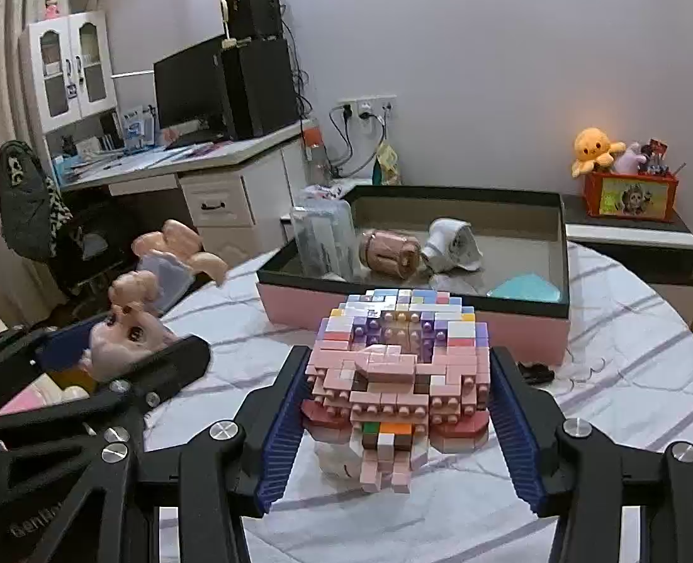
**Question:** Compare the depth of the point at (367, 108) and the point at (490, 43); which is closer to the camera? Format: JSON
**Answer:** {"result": "point at (490, 43)"}

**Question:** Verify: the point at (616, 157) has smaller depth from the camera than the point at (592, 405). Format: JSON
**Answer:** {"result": false}

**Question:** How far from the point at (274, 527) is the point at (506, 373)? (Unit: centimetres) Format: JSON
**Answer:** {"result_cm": 18.2}

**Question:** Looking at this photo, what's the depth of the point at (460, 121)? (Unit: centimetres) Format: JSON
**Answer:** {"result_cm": 129.0}

